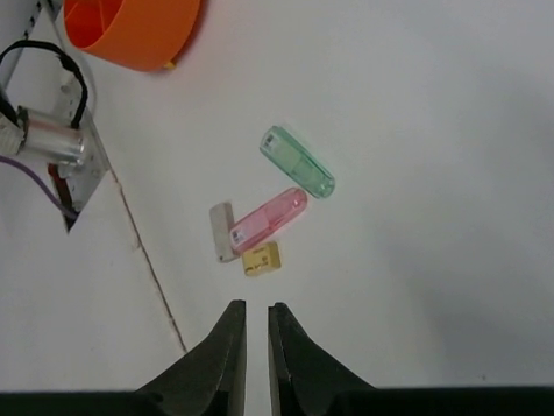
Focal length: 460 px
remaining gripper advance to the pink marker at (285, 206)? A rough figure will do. 19 cm
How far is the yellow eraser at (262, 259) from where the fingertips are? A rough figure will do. 24 cm
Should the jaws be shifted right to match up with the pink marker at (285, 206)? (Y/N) Y
